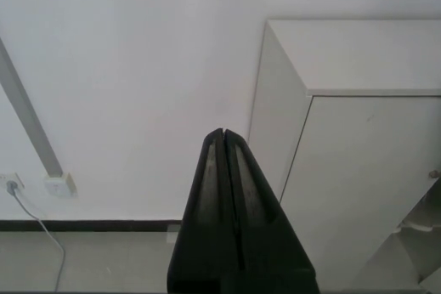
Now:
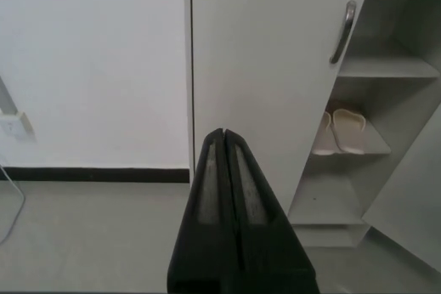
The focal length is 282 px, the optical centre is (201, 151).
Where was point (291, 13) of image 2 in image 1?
[403, 142]
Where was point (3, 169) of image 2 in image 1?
[41, 222]
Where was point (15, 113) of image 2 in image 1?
[61, 175]
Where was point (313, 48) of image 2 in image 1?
[417, 167]
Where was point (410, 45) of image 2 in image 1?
out of view
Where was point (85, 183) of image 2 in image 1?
[124, 234]
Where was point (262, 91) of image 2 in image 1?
[353, 199]
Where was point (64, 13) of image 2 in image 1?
[124, 89]
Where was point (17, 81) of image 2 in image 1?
[67, 148]
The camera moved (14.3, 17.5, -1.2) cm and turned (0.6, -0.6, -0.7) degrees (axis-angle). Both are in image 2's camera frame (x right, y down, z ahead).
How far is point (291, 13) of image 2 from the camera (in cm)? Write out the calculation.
Match in image 1: (403, 142)
Lens distortion: small
Without the rotation = (403, 142) rotated by (-0.6, 0.6, 0.7) degrees = (408, 147)
Disparity in y = 147 - 13 = 134 px
Pixels from centre = 147 - 151 = -4 px
Depth = (focal length × move down - pixels from centre × move ahead) / disparity = (282 × 17.5 - (-4) × (-1.2)) / 134 = (4935 - 4.8) / 134 = 4930.2 / 134 = 36.8 cm
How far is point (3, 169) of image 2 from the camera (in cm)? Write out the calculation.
Match in image 1: (41, 222)
Lens distortion: small
Without the rotation = (41, 222) rotated by (-0.6, 0.6, 0.7) degrees = (44, 223)
Disparity in y = 223 - 169 = 54 px
Pixels from centre = 223 - 151 = 72 px
Depth = (focal length × move down - pixels from centre × move ahead) / disparity = (282 × 17.5 - 72 × (-1.2)) / 54 = (4935 - (-86.4)) / 54 = 5021.4 / 54 = 93.0 cm
